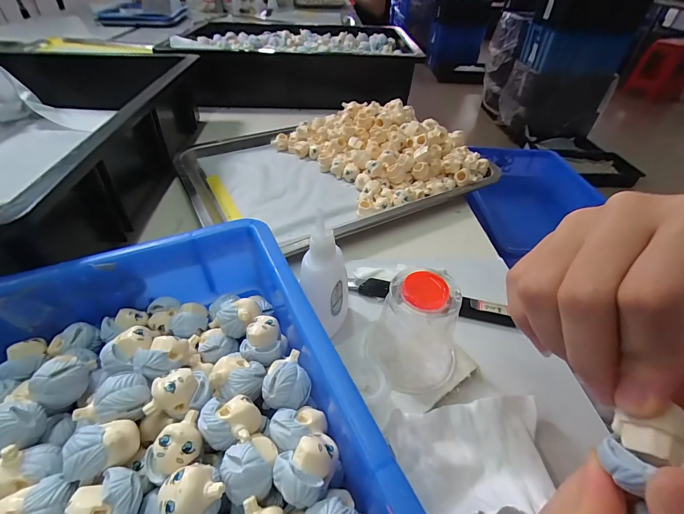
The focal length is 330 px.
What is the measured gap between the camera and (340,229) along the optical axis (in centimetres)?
31.4

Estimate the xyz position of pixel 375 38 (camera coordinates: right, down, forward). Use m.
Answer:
(0.071, -0.457, 0.701)

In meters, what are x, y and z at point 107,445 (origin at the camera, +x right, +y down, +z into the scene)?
(-0.101, 0.081, 0.144)

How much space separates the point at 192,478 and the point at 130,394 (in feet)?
0.185

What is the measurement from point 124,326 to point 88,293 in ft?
0.099

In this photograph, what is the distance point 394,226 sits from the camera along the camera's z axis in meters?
0.349

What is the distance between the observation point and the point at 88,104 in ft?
1.737

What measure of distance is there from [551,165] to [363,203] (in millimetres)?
657

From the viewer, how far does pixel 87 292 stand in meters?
0.215

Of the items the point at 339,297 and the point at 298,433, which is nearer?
the point at 298,433

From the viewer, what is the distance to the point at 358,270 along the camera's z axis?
0.289 metres

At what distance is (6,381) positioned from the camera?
0.189 meters

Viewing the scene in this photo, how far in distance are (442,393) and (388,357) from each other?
0.128 feet

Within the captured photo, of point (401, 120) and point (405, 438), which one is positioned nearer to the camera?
point (405, 438)

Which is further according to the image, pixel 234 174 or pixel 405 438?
pixel 234 174

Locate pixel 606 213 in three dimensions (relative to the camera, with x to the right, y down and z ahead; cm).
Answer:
(10.3, -1.7, 12.8)

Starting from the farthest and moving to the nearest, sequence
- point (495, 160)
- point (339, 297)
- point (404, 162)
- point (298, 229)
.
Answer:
1. point (495, 160)
2. point (404, 162)
3. point (298, 229)
4. point (339, 297)

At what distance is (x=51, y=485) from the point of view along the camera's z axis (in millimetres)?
138

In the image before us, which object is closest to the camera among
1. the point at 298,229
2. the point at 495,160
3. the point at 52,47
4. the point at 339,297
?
the point at 339,297

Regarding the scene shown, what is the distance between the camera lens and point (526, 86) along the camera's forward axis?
228.6 cm

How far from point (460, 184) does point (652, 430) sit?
31.4 centimetres

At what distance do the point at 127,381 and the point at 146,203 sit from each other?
0.315m

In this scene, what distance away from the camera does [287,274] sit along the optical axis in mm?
203
